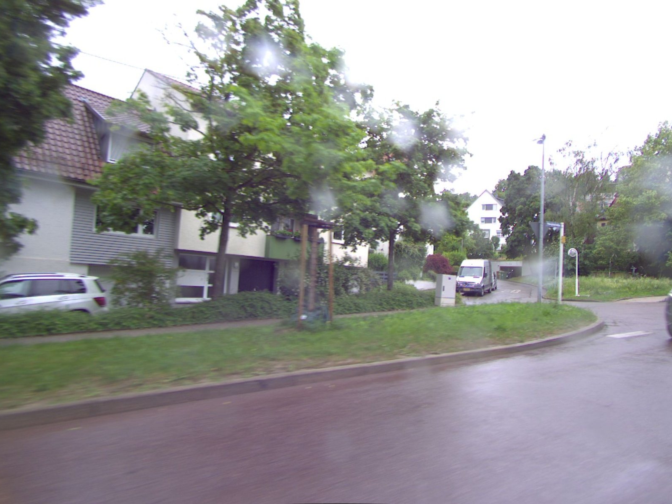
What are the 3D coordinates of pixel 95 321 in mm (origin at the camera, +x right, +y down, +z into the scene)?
(-5493, 1519, 9505)

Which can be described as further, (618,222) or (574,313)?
(618,222)

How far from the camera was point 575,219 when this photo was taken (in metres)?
39.1

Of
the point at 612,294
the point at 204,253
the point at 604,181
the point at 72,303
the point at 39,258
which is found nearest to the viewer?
the point at 72,303

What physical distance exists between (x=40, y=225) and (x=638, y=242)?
51311 millimetres

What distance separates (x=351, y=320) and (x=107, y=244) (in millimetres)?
12320

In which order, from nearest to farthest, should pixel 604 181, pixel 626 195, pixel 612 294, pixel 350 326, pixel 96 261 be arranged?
pixel 350 326
pixel 96 261
pixel 612 294
pixel 626 195
pixel 604 181

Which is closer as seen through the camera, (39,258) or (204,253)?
(39,258)

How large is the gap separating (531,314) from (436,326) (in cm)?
297

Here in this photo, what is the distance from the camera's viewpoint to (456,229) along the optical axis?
15976 mm

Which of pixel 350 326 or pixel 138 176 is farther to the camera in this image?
pixel 138 176

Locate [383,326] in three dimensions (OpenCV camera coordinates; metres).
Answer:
(0.86, 1.29, 7.41)

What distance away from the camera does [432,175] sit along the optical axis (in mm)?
16728

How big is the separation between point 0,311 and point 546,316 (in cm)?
1178

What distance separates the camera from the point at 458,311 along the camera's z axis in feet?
30.7

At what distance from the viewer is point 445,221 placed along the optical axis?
1635 cm

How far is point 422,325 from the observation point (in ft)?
24.8

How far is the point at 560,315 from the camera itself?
9.29 metres

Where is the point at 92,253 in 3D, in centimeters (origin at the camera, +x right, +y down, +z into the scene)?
(-915, 5, 1566)

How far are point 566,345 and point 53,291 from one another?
12255mm

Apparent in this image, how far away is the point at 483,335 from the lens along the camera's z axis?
23.0ft

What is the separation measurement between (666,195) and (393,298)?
3082cm

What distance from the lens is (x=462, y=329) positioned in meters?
7.31
